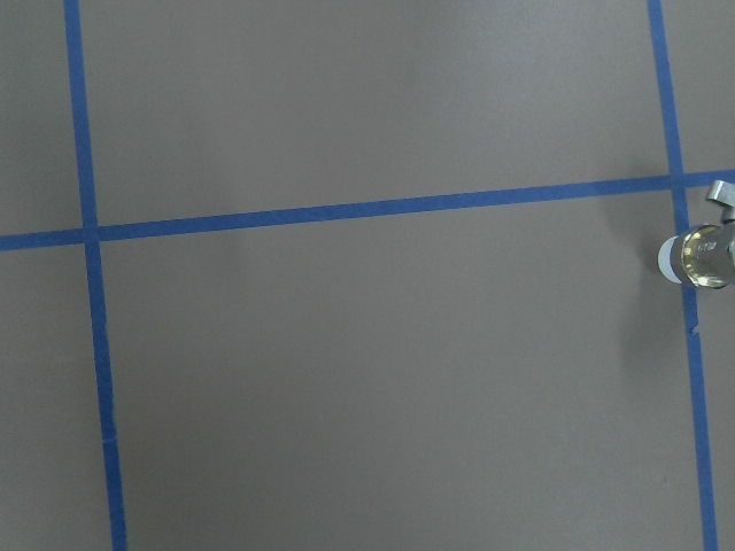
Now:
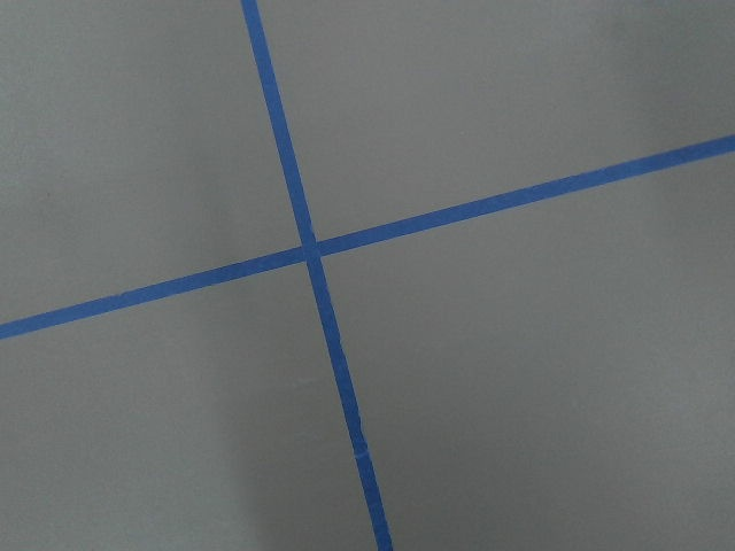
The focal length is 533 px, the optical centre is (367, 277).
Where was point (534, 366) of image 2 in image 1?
[287, 376]
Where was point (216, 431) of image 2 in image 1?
out of view
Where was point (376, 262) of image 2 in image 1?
[152, 255]
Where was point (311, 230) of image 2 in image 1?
[94, 214]
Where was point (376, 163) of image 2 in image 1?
[167, 161]
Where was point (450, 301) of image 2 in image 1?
[218, 303]
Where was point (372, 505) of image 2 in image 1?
[112, 490]
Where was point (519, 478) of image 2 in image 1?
[258, 480]
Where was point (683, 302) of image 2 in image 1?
[431, 335]
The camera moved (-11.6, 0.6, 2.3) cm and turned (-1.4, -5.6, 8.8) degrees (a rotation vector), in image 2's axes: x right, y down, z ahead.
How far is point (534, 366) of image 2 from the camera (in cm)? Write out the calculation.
Match in image 1: (287, 376)
Lens distortion: small
Corrected for the turn = (287, 376) rotated by (1.4, 5.6, -8.8) degrees = (355, 369)
Shift in x = 355 - 534 = -179 px
Pixels from centre = 355 - 367 = -12 px
Depth = (focal length · move right - pixels from centre · move ahead) / shift = (533 · (-11.6) - (-12) · 2.3) / (-179) = (-6182.8 - (-27.6)) / (-179) = -6155.2 / (-179) = 34.4 cm
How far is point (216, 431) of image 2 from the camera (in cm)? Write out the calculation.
Match in image 1: out of view, so can't triangulate
Estimated depth ≈ 35.9 cm
